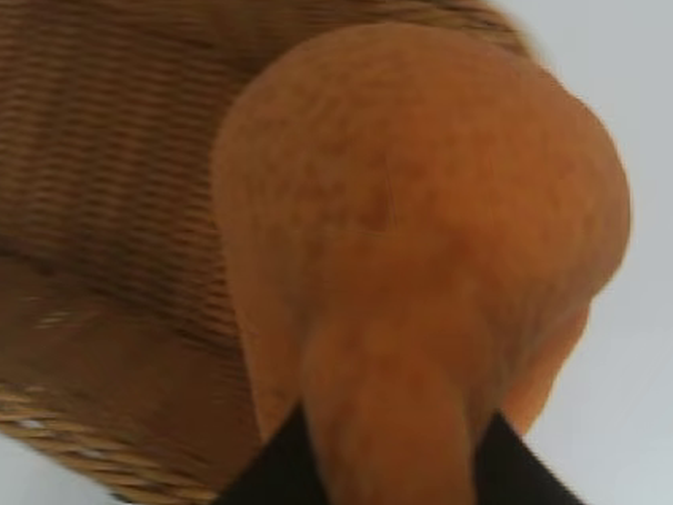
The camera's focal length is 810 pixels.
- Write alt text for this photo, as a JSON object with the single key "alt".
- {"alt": "Blurry close-up of a rounded orange-brown object in front of a brown wicker basket on a pale surface"}
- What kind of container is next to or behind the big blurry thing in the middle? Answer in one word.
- Basket
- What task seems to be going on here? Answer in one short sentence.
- A soft-looking orange-brown object seems to be being moved into or out of a wicker basket.
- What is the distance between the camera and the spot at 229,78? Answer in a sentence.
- The depth is 319 millimetres.
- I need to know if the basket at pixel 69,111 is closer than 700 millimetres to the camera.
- yep
